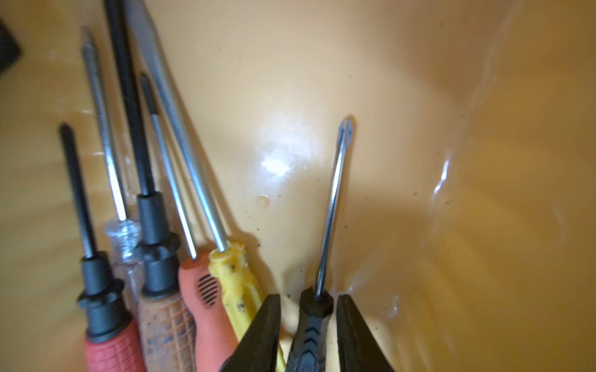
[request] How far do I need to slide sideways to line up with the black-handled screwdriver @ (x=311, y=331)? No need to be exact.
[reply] 4 mm to the right
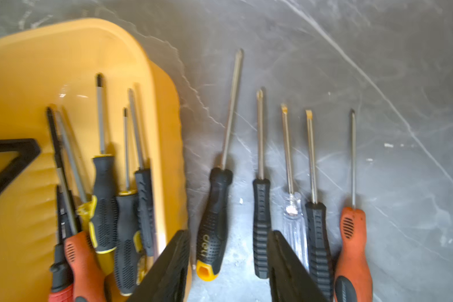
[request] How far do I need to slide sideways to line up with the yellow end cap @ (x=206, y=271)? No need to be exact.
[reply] 13 mm to the left
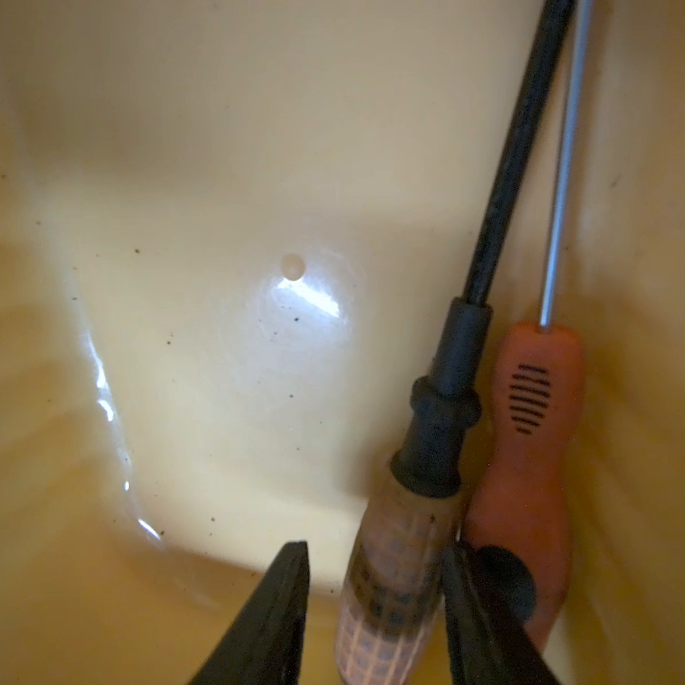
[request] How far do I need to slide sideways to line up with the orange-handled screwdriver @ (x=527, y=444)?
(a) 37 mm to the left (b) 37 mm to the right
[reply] b
